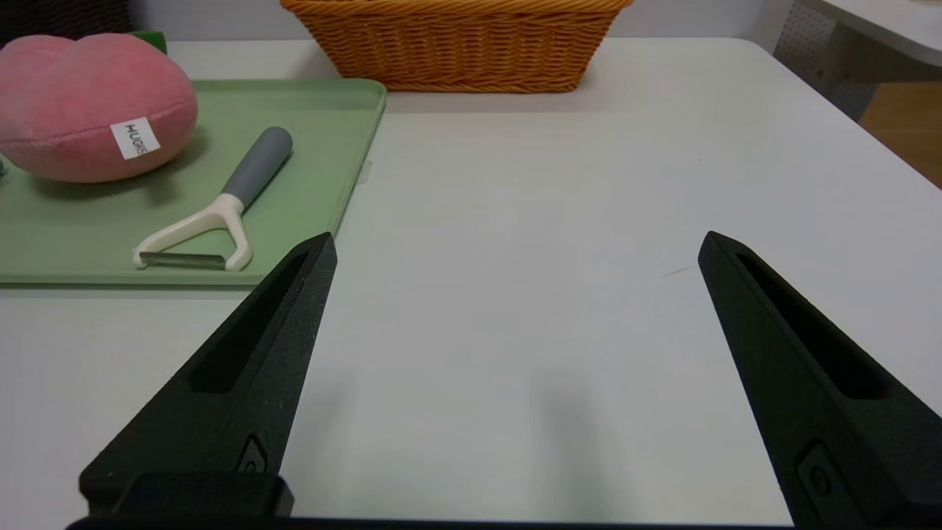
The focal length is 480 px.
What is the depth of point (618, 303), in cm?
25.1
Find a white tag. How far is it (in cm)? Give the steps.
Pixel: (135, 138)
Opposite edges: (117, 144), (152, 130)
Size in the image = √((152 − 117)² + (144 − 130)²) = 38 px
Actual size ≈ 2.2 cm
Depth = focal length × actual size ÷ size in the image = 480 × 2.2 ÷ 38 = 27.8 cm
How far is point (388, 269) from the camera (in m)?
0.273
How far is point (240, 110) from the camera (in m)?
0.425
